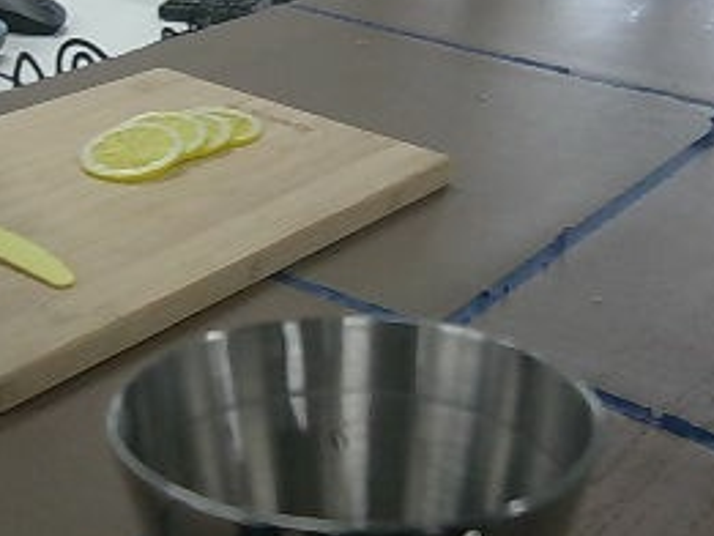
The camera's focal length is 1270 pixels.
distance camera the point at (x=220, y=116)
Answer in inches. ~30.2 in
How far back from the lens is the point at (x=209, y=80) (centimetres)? ~88.6 cm
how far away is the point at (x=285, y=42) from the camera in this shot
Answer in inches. ~38.5 in
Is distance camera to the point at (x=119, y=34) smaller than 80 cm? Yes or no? no
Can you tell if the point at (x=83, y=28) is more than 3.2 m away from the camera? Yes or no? no
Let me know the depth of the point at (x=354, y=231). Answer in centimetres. ~67.5 cm
